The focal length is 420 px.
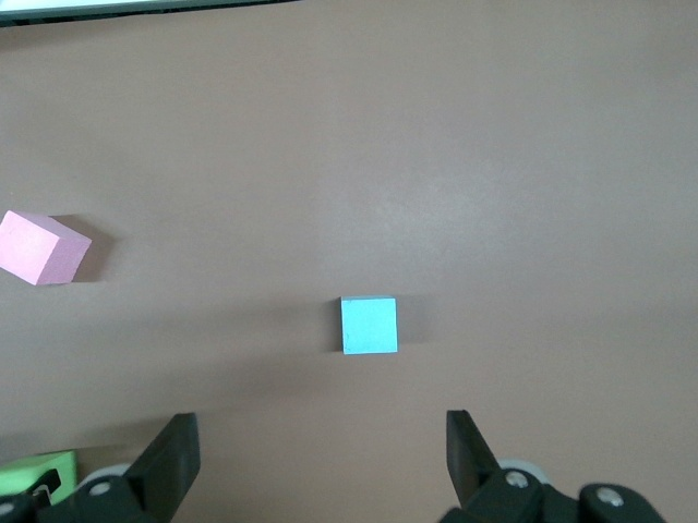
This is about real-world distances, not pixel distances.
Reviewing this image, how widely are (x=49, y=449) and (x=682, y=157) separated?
2.827 ft

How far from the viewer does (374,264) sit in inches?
20.36

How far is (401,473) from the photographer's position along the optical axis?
51.7 cm

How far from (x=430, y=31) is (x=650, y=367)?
1.637 ft

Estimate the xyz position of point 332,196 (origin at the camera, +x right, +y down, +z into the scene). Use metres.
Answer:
(-0.024, -0.081, 0.517)

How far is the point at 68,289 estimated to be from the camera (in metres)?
0.52

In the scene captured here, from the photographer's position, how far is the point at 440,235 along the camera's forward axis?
51.8 centimetres

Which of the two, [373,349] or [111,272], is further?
[111,272]

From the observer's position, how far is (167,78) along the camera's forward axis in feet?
1.69

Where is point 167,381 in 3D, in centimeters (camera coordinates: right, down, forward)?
(-22.6, 14.6, 51.6)

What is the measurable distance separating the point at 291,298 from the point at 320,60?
294mm

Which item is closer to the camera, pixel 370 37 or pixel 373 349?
pixel 373 349

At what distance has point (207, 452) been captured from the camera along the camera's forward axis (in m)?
0.52

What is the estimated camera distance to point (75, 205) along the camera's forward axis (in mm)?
515

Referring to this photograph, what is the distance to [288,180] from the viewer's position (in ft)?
1.70

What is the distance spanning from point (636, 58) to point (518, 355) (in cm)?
39.7

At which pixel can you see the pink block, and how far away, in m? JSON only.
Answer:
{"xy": [40, 248], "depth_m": 0.455}
